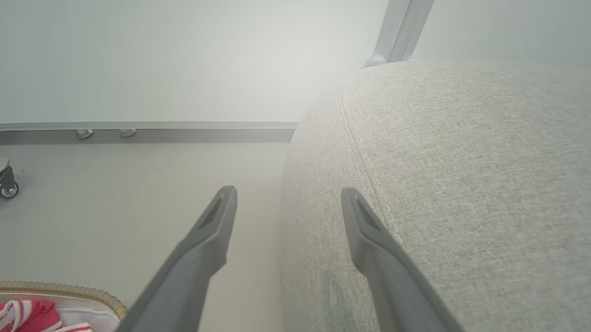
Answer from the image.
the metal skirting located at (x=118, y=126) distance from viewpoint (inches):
22.4
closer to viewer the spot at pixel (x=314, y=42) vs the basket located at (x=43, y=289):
basket located at (x=43, y=289)
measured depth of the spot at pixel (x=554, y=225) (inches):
4.9
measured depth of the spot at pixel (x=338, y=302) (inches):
5.7
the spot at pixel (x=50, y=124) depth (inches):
21.3
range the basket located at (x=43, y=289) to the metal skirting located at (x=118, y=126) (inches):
16.1
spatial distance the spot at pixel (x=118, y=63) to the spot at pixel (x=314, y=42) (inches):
14.7
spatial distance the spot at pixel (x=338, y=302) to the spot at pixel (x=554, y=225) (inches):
4.4
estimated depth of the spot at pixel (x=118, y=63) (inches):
18.6
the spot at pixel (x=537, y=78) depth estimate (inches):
8.9
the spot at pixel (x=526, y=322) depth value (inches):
4.0
